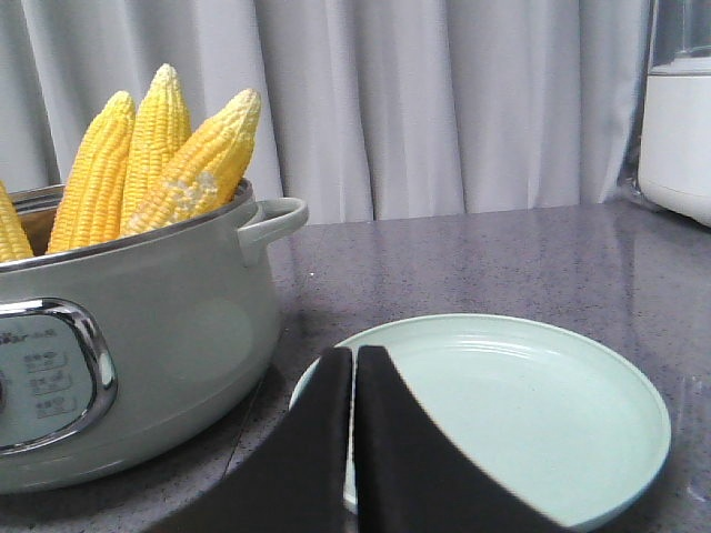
If the image were cropped to keep only x < width / 2, would the pot at (x=137, y=338) be cut out?
a: yes b: no
b
Would turning the camera to the left make the corn drift toward the edge of the frame?
a: no b: yes
a
